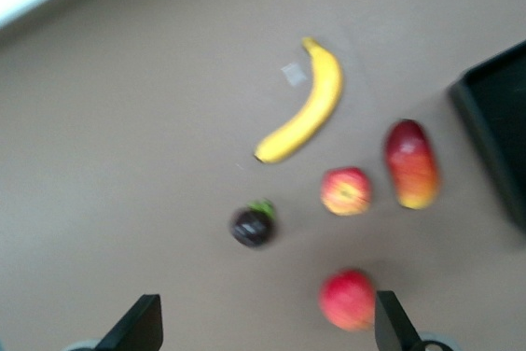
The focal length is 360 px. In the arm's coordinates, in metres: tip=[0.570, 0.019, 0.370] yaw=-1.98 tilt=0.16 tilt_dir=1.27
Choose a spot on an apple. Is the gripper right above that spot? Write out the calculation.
Apple: pixel (345, 191)
Going straight down, the gripper lands at: (324, 184)
Offset right in the picture: about 0.028 m
Offset up in the picture: about -0.009 m
Picture right, in the arm's axes = (cos(yaw), sin(yaw)) = (cos(-1.98), sin(-1.98)) = (-0.398, -0.917)
Picture up, in the arm's axes = (-sin(yaw), cos(yaw)) = (0.917, -0.398)
Move = offset right * picture right + offset up * picture up = 0.028 * (-0.398, -0.917) + (-0.009) * (0.917, -0.398) = (-0.019, -0.022) m
New position = tip + move = (0.570, 0.019) + (-0.019, -0.022) = (0.551, -0.003) m
Length of the move = sqrt((-0.019)^2 + (-0.022)^2) = 0.029 m
Lined up (within 0.02 m)? 0.029 >= 0.02, so no
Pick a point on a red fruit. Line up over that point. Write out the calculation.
Red fruit: pixel (348, 294)
Going straight down, the gripper lands at: (324, 184)
Offset right in the picture: about 0.031 m
Offset up in the picture: about -0.150 m
Picture right, in the arm's axes = (cos(yaw), sin(yaw)) = (cos(-1.98), sin(-1.98)) = (-0.398, -0.917)
Picture up, in the arm's axes = (-sin(yaw), cos(yaw)) = (0.917, -0.398)
Move = offset right * picture right + offset up * picture up = 0.031 * (-0.398, -0.917) + (-0.150) * (0.917, -0.398) = (-0.150, 0.031) m
New position = tip + move = (0.570, 0.019) + (-0.150, 0.031) = (0.420, 0.050) m
Length of the move = sqrt((-0.150)^2 + 0.031^2) = 0.153 m
Lined up before the move (within 0.02 m)? 0.153 >= 0.02, so no
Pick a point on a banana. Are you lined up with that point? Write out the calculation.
Banana: pixel (287, 138)
Going straight down, the gripper lands at: (324, 184)
Offset right in the picture: about -0.054 m
Offset up in the picture: about 0.060 m
Picture right, in the arm's axes = (cos(yaw), sin(yaw)) = (cos(-1.98), sin(-1.98)) = (-0.398, -0.917)
Picture up, in the arm's axes = (-sin(yaw), cos(yaw)) = (0.917, -0.398)
Move = offset right * picture right + offset up * picture up = -0.054 * (-0.398, -0.917) + 0.060 * (0.917, -0.398) = (0.077, 0.026) m
New position = tip + move = (0.570, 0.019) + (0.077, 0.026) = (0.647, 0.045) m
Length of the move = sqrt(0.077^2 + 0.026^2) = 0.081 m
Lined up (within 0.02 m)? 0.081 >= 0.02, so no
